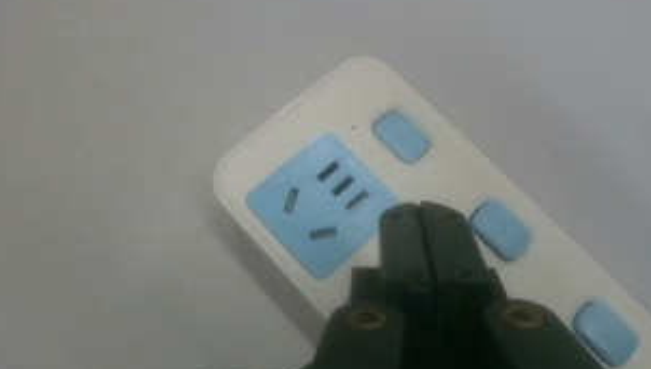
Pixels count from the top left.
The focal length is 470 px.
quick q: the power strip @ <438, 178> under 0.3 metres from the cam?
A) Yes B) No
-> A
what depth is the pale blue socket panel @ <320, 203> at
A) 0.31 metres B) 0.06 metres C) 0.14 metres
-> C
is the camera less than 0.074 metres away from the spot at <89, 264>
A) Yes B) No
-> B
What depth would a depth sensor at the camera report for the spot at <419, 348>?
A) 0.08 metres B) 0.05 metres
-> A
What's the depth of the spot at <147, 76> in this frame?
A) 0.10 metres B) 0.19 metres C) 0.37 metres
-> B
